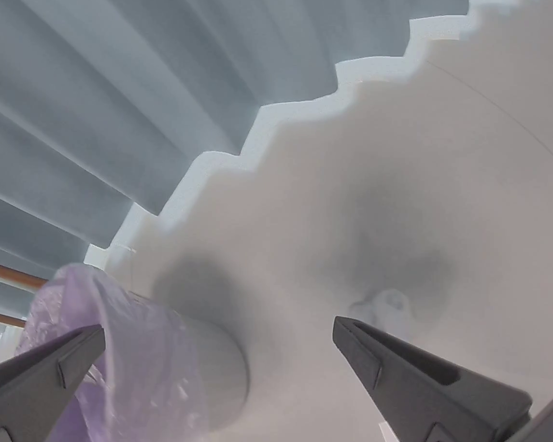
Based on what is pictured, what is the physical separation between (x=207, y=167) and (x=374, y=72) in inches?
16.45

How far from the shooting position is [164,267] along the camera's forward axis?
481 mm

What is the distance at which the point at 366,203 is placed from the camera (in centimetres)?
36.7

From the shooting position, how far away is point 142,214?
58.7cm

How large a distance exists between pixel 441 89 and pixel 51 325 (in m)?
0.68

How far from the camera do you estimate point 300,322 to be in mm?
334

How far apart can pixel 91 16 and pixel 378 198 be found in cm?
48.7

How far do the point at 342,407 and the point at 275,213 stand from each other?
299mm

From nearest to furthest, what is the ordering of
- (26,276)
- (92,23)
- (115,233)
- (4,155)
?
(92,23) < (4,155) < (26,276) < (115,233)

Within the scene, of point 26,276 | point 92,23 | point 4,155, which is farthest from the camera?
point 26,276

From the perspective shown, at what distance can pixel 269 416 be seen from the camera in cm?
29.0

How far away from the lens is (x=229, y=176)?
51.4cm

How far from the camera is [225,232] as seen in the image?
1.493 feet

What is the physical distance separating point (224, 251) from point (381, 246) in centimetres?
25.4

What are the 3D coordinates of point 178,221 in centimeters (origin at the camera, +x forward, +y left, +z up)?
(52.2, 21.3, -0.3)

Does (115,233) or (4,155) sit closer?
(4,155)

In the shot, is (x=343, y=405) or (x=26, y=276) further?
(x=26, y=276)

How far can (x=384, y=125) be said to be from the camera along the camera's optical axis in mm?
406

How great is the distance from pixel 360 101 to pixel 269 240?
0.31m

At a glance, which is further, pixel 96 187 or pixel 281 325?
pixel 96 187

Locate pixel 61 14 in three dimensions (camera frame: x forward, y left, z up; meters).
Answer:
(0.206, 0.301, 0.310)

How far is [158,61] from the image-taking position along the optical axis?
286mm

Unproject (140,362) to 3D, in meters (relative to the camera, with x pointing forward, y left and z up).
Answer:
(0.159, 0.099, -0.111)
